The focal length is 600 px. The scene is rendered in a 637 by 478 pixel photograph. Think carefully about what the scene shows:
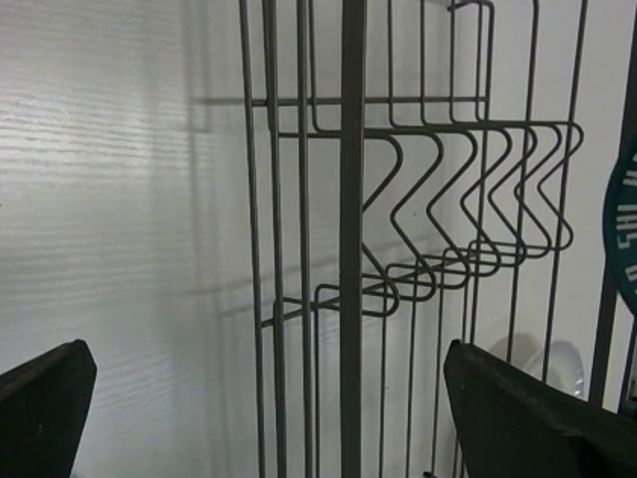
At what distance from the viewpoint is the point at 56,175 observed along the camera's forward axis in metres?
0.242

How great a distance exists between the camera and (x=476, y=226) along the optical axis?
453 mm

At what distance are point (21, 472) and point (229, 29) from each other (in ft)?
0.774

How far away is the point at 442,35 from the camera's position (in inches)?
15.73

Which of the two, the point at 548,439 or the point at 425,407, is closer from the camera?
the point at 548,439

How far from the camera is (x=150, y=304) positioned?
28.0cm

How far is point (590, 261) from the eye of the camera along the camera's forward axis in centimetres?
64.4

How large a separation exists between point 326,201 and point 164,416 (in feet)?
0.495

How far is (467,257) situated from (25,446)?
0.387 m

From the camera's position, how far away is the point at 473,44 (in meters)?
0.428

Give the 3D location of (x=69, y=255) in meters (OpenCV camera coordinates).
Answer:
(-0.107, 0.007, 0.250)

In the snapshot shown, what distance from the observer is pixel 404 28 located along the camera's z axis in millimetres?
375

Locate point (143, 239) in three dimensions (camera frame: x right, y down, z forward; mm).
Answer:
(-82, 0, 273)

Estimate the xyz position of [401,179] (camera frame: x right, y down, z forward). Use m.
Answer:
(0.054, -0.038, 0.396)

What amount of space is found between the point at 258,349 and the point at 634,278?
20.9 cm

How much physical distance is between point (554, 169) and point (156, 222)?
35.2 centimetres

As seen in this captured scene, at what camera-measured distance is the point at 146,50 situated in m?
0.263

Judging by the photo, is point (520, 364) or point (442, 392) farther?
point (520, 364)

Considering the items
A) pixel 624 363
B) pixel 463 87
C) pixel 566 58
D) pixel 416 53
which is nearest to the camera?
pixel 416 53

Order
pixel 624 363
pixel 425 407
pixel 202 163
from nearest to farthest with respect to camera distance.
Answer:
pixel 202 163 < pixel 425 407 < pixel 624 363

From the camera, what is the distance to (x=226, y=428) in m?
0.324

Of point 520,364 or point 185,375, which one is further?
point 520,364

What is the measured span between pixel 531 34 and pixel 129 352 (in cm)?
36.4
